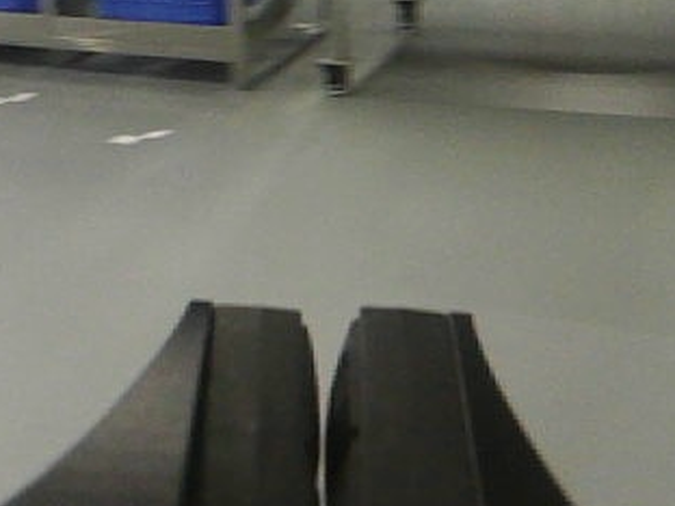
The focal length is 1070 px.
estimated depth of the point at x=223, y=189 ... 2.4 m.
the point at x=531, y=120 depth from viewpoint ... 2.7 m.
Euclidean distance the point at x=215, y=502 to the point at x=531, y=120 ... 2.7 m.
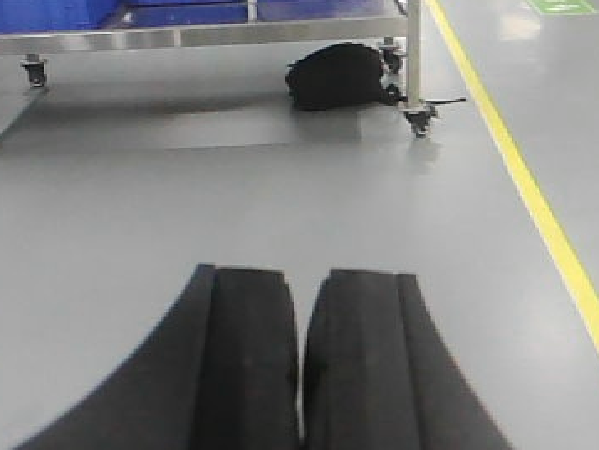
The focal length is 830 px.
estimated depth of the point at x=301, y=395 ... 0.1 m.
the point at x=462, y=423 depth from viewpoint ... 0.1 m.
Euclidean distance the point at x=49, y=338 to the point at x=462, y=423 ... 1.7 m.
